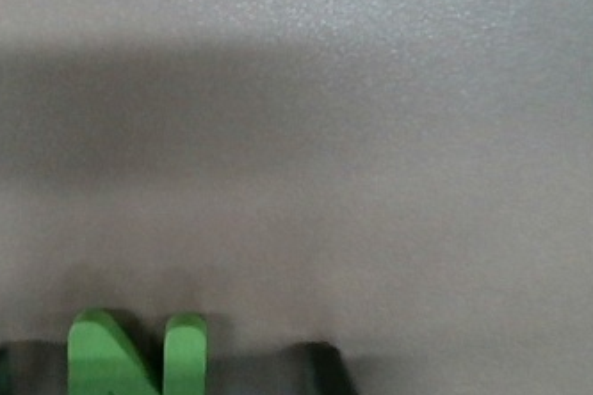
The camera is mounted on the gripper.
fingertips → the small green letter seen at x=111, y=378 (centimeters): 2
